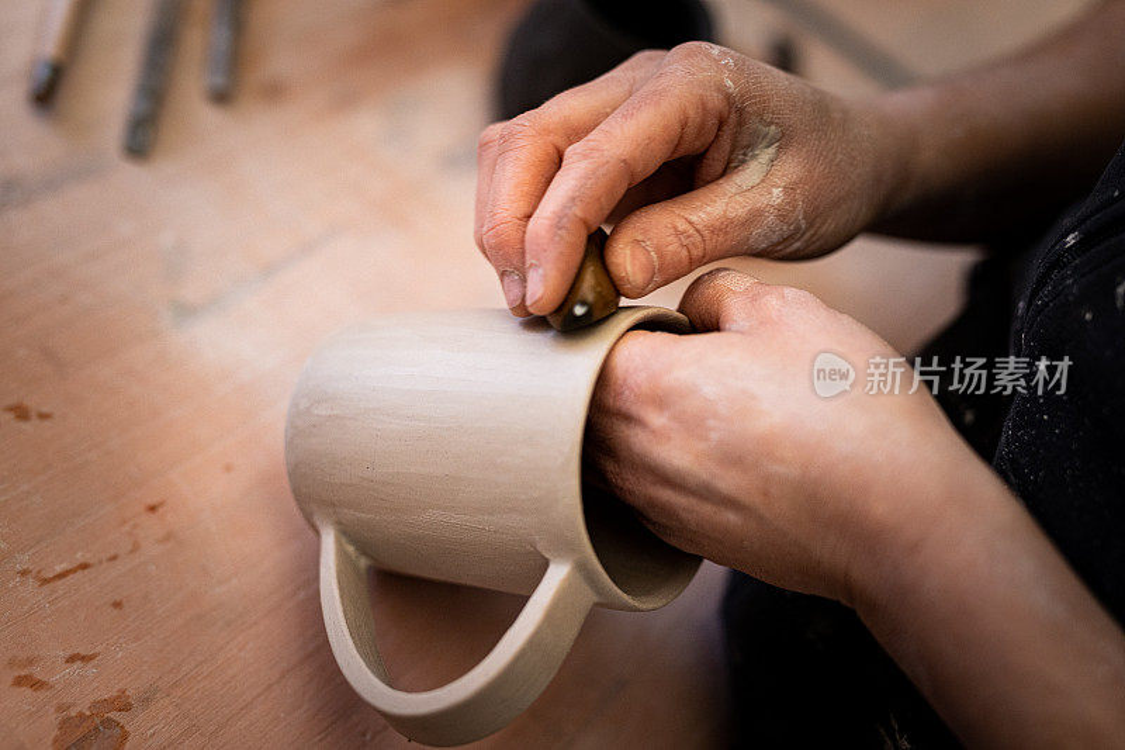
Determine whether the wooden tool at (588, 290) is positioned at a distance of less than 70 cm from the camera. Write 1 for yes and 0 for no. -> 1
